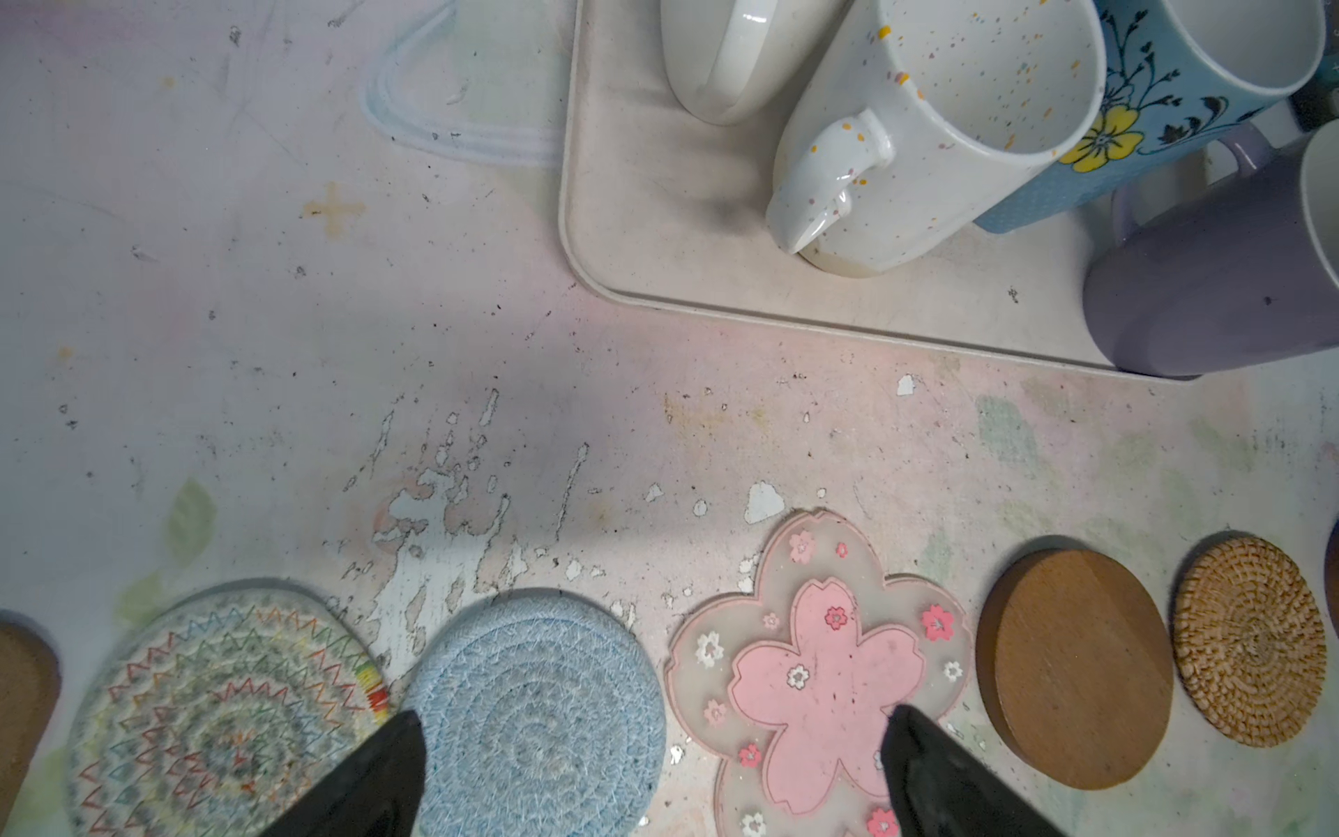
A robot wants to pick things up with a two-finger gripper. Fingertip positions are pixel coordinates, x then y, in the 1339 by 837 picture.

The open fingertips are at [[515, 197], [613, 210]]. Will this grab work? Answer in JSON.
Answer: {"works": true}

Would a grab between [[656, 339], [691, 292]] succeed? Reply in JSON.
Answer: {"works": false, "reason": "blocked"}

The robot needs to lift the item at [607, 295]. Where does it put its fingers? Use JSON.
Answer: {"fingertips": [[569, 305], [614, 266]]}

